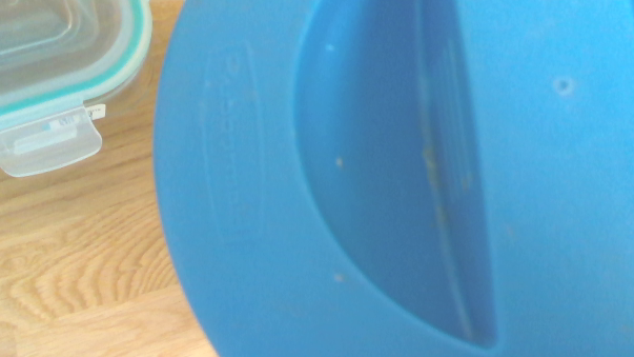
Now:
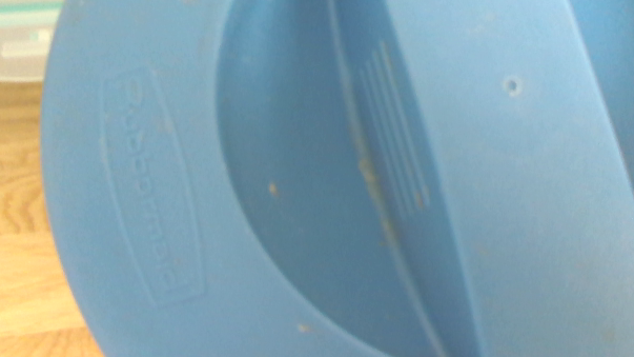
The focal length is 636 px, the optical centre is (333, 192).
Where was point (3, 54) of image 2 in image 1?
[16, 153]
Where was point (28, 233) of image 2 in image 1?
[82, 310]
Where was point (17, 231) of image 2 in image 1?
[71, 310]
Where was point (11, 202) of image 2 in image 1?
[60, 283]
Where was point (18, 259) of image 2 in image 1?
[77, 337]
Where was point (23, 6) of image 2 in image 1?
[23, 105]
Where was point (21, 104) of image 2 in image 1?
[52, 185]
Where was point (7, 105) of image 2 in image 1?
[39, 189]
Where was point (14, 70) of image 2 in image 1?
[30, 165]
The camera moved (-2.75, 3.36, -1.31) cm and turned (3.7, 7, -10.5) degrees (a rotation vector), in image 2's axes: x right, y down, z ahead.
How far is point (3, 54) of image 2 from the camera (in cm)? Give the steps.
Same point in image 1: (16, 153)
Lens distortion: small
With the camera's turn undone = (16, 153) rotated by (-3.7, -7, 10.5) degrees = (-76, 124)
Disparity in x = -76 − 3 = -79 px
Pixels from centre = -76 − 333 = -409 px
Depth = (focal length × move right − pixels from centre × move ahead) ÷ disparity = (636 × (-2.75) − (-409) × (-1.31)) ÷ (-79) = (-1749 − 535.79) ÷ (-79) = -2284.79 ÷ (-79) = 28.9 cm
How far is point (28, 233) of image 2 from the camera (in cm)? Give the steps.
Same point in image 1: (82, 310)
Lens distortion: small
With the camera's turn undone = (82, 310) rotated by (-3.7, -7, 10.5) degrees = (-39, 302)
Disparity in y = 302 − 233 = 69 px
Pixels from centre = 302 − 192 = 110 px
Depth = (focal length × move down − pixels from centre × move ahead) ÷ disparity = (636 × 3.36 − 110 × (-1.31)) ÷ 69 = (2136.96 − (-144.1)) ÷ 69 = 2281.06 ÷ 69 = 33.1 cm
